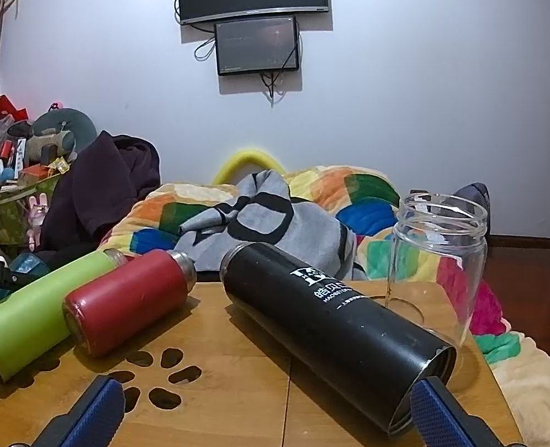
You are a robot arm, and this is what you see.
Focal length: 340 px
point (194,98) to the red bottle at pixel (131,300) dist = 6 ft
straight-line distance point (152,261) to point (57,236) = 3 ft
camera range to point (416,183) = 6 ft
camera-to-point (152,261) distance = 1 ft
point (194,98) distance from viewpoint = 6 ft
